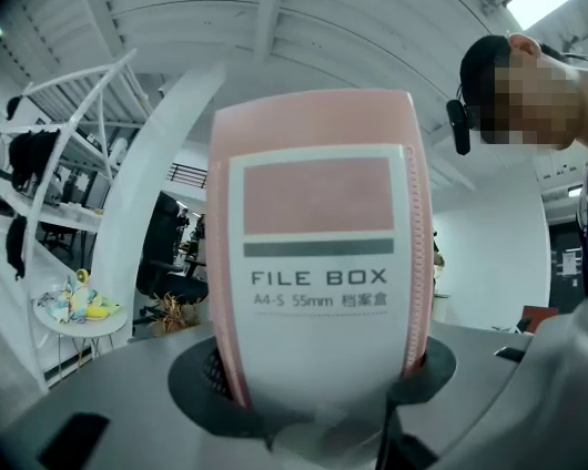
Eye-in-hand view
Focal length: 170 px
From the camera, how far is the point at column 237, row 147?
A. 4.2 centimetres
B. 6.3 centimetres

B. 6.3 centimetres

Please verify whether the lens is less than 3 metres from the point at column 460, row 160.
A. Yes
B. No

A. Yes

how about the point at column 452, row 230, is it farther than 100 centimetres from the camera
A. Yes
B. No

A. Yes

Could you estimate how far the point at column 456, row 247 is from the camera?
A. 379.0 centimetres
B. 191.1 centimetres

B. 191.1 centimetres

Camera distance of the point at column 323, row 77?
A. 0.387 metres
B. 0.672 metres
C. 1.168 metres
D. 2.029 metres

C. 1.168 metres

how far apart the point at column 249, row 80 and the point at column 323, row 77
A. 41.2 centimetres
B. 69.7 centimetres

B. 69.7 centimetres

